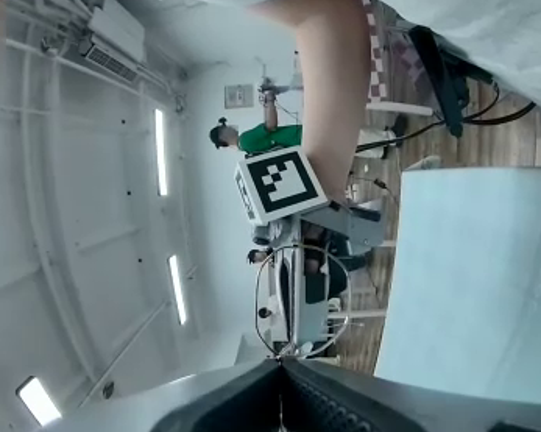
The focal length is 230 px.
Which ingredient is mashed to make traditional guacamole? Avocado
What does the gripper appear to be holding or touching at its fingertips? A thin ring-shaped loop
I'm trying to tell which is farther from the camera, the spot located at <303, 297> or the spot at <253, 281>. The spot at <253, 281>
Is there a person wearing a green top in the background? Yes, a person in a green top is in the background.
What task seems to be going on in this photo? Someone seems to be handling a thin loop with a gripper beside a table.
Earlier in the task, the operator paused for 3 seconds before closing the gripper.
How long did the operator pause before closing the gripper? The operator paused for 3 seconds.
